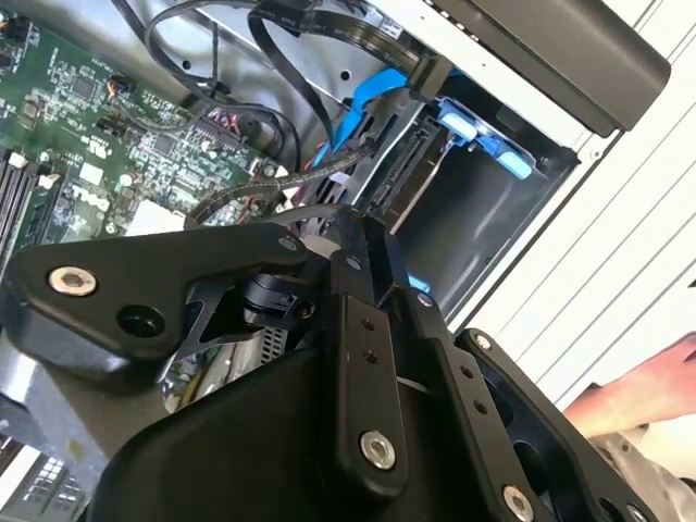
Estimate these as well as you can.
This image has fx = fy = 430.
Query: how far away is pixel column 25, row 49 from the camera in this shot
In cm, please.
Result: It's roughly 27.4cm from the lens.
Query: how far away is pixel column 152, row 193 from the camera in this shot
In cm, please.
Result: It's roughly 31.5cm from the lens.
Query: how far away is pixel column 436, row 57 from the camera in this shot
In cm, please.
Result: It's roughly 13.9cm from the lens.
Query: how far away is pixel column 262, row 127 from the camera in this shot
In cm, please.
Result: It's roughly 31.0cm from the lens.
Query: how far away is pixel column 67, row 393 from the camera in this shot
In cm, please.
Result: It's roughly 6.5cm from the lens.
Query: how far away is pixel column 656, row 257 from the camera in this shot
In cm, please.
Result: It's roughly 39.0cm from the lens.
